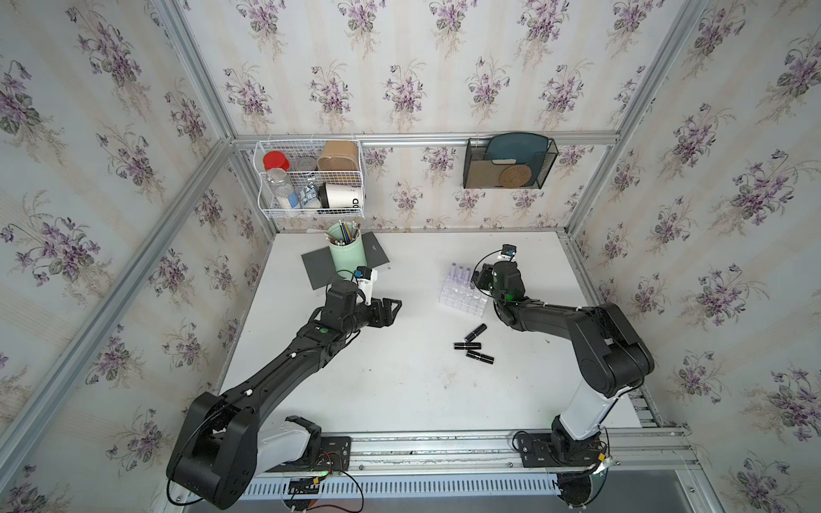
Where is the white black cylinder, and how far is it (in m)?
(330, 196), 0.936 m
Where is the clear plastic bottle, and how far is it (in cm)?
(278, 181), 85.9 cm
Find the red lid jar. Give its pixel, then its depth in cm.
(272, 158), 93.8 cm
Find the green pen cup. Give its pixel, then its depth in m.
(346, 243), 0.919 m
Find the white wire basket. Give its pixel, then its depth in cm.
(316, 178), 96.1 cm
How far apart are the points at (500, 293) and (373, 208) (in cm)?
62.3
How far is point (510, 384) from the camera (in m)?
0.853
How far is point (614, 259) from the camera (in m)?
1.046
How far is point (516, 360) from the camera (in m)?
0.890
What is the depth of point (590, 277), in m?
1.153
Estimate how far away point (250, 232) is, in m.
1.110
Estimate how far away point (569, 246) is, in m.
1.218
